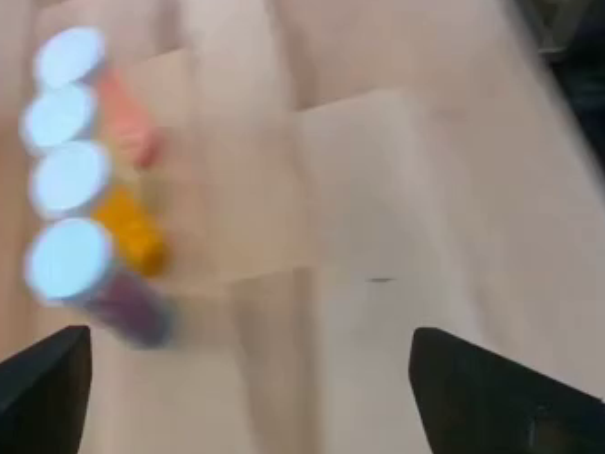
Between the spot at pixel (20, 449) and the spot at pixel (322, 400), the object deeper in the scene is the spot at pixel (322, 400).
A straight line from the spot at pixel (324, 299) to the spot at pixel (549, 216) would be 3.3 inches long.
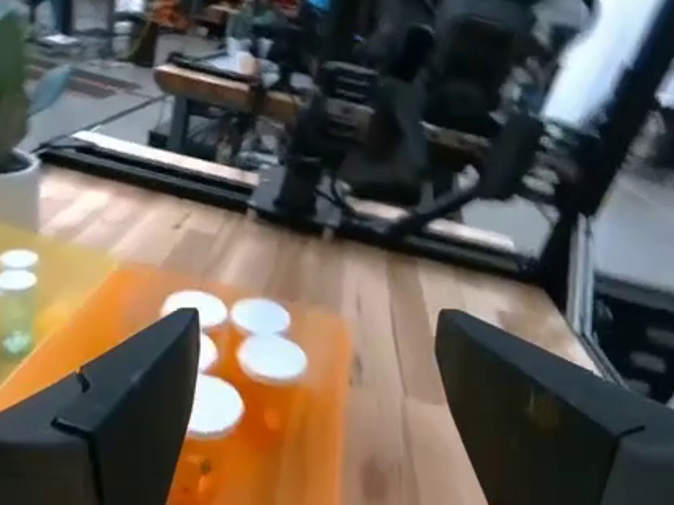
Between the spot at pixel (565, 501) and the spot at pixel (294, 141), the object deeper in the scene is the spot at pixel (294, 141).
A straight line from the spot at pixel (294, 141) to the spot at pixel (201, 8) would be 166.7 inches long.
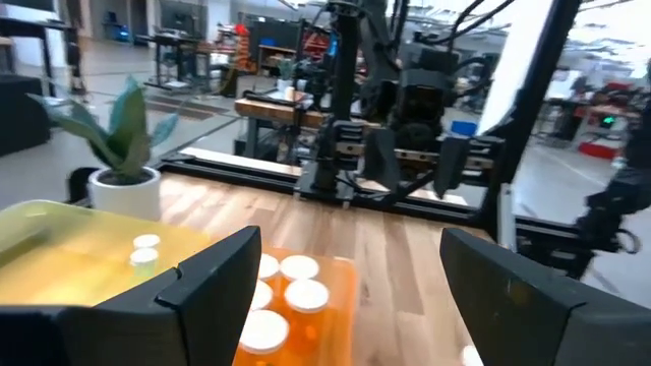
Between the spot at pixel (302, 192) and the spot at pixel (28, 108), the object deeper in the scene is the spot at pixel (28, 108).
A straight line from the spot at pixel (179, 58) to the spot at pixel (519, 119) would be 202.0 inches long.
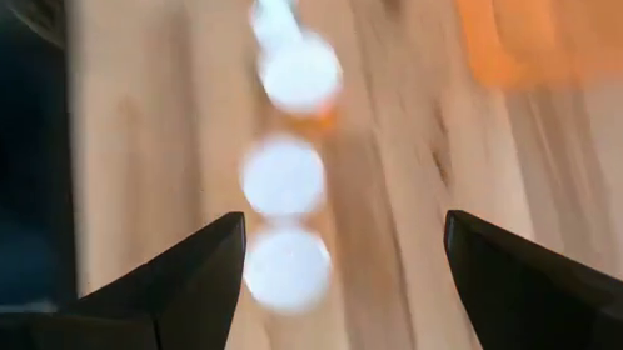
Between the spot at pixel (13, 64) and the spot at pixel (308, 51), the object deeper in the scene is the spot at pixel (13, 64).
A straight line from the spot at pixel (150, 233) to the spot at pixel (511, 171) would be 10.1 inches long.
